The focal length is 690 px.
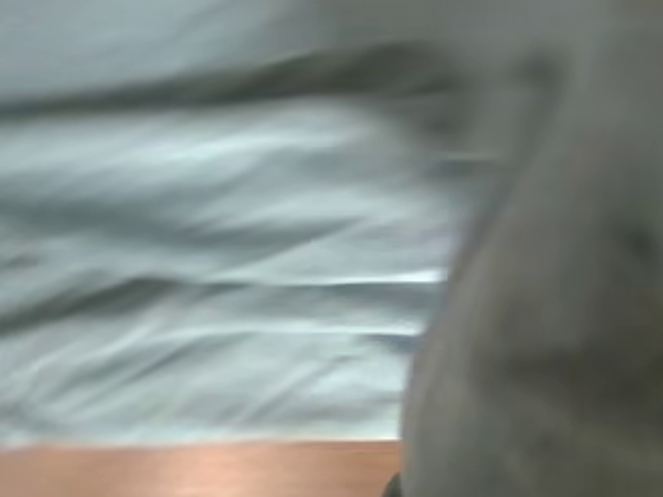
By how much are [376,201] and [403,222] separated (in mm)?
12

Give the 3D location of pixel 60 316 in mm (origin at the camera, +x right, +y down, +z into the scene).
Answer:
(-114, 29, 317)

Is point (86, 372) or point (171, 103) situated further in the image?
point (86, 372)

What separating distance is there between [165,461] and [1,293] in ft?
0.337

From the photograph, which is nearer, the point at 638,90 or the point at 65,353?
the point at 638,90

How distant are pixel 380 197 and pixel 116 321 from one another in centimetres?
13.3

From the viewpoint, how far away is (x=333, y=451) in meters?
0.284

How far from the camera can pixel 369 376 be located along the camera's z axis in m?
0.264

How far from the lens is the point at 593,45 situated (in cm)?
19.4

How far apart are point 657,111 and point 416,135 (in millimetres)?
77

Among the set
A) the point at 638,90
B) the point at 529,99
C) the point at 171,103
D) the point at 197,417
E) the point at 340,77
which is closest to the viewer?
the point at 638,90

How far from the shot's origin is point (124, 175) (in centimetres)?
28.0

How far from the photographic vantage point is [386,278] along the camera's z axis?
24.7 centimetres

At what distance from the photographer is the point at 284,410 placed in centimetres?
28.7

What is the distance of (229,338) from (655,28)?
192 millimetres

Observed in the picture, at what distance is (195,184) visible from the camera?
26.9cm

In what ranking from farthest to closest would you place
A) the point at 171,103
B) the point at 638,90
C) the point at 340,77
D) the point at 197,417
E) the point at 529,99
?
the point at 197,417, the point at 171,103, the point at 340,77, the point at 529,99, the point at 638,90

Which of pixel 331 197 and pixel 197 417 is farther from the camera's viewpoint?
pixel 197 417

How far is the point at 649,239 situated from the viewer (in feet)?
0.610

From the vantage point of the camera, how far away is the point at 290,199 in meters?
0.254

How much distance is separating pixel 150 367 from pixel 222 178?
96 mm

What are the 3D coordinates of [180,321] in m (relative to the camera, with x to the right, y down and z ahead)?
(-0.059, 0.029, 0.291)

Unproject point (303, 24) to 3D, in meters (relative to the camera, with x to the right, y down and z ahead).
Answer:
(-0.008, -0.073, 0.232)
